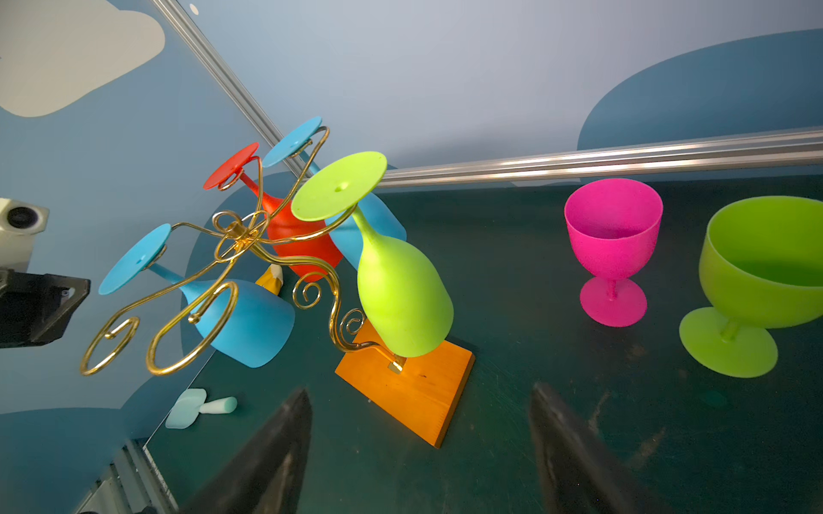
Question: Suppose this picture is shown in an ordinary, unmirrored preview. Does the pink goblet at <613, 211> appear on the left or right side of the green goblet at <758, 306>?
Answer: left

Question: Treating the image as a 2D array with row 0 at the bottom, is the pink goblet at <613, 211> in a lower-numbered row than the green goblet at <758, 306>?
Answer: no

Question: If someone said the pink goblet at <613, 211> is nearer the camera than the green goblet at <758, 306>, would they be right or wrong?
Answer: wrong

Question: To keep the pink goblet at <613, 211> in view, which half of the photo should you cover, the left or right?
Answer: left

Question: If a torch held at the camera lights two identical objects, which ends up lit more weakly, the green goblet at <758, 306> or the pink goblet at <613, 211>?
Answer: the pink goblet

